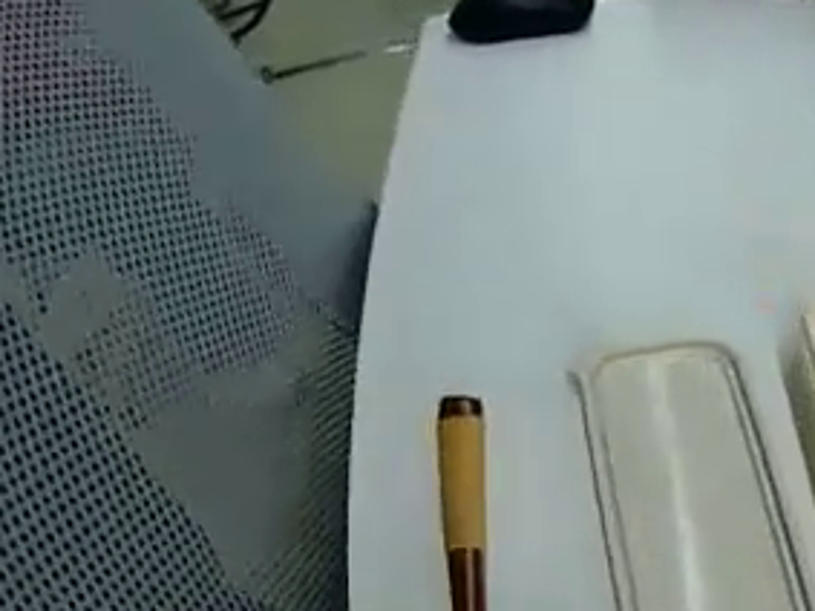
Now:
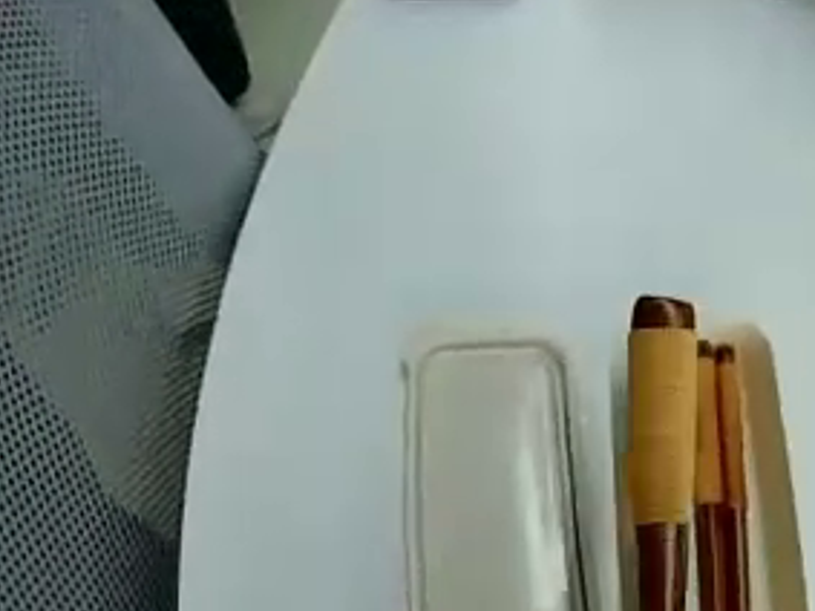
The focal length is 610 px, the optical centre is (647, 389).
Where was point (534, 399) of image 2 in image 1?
[715, 395]
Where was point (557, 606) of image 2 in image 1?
[774, 591]
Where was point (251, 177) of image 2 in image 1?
[365, 233]
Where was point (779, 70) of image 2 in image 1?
out of view
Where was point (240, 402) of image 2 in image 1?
[401, 433]
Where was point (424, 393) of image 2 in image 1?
[600, 401]
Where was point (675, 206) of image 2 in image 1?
[799, 202]
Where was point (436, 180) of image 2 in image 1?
[565, 203]
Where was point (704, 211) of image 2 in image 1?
out of view
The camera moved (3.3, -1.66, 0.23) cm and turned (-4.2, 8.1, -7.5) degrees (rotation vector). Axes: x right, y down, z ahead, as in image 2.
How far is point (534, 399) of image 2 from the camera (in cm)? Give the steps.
Match in image 1: (715, 395)
Lens distortion: small
Without the rotation = (715, 395) rotated by (4.2, -8.1, 7.5) degrees = (630, 354)
Disparity in x = 630 − 534 = 96 px
Pixels from centre = 630 − 647 = -17 px
Depth = (focal length × move right − pixels from centre × move ahead) / disparity = (610 × 3.3 − (-17) × 0.23) / 96 = (2013 − (-3.91)) / 96 = 2016.91 / 96 = 21.0 cm
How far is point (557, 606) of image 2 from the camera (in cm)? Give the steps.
Match in image 1: (774, 591)
Lens distortion: too large to triangulate
Estimated depth ≈ 18.2 cm
